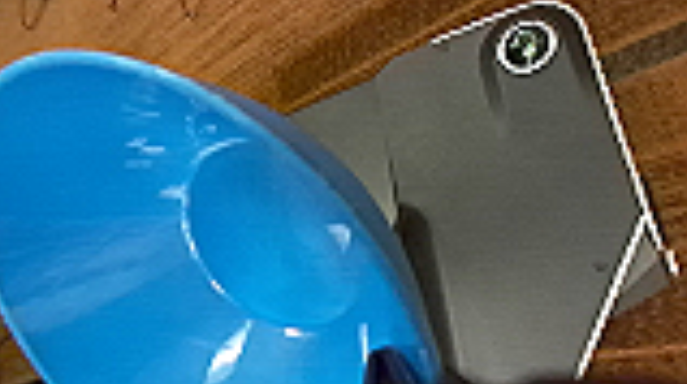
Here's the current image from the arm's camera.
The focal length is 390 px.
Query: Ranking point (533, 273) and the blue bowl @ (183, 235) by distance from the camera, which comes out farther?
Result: point (533, 273)
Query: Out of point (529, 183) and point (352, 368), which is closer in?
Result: point (352, 368)
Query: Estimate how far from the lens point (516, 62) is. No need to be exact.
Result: 42 centimetres
